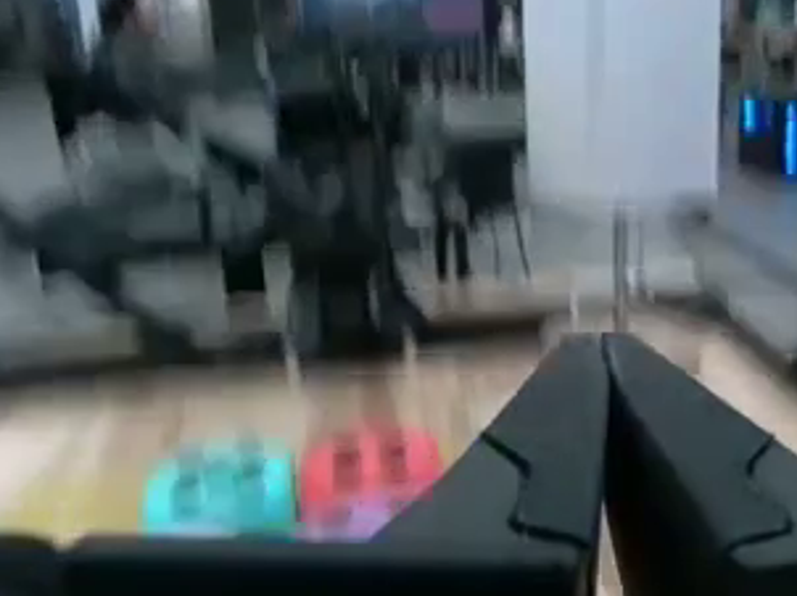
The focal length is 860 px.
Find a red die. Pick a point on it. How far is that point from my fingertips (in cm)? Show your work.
Where the fingertips would meet: at (603, 366), depth: about 10.9 cm
Red die: at (368, 465), depth: about 46.8 cm
Ahead = object depth - fingertip depth = 46.8 - 10.9 = 35.9 cm
Right of the fingertips: about -9.3 cm
Down from the fingertips: about 11.6 cm
Straight-line distance = sqrt(ahead^2 + right^2 + down^2) = sqrt(35.9^2 + (-9.3)^2 + 11.6^2) = 38.9 cm
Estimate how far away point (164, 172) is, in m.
1.157
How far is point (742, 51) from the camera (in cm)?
489.4
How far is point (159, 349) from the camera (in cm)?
78.3
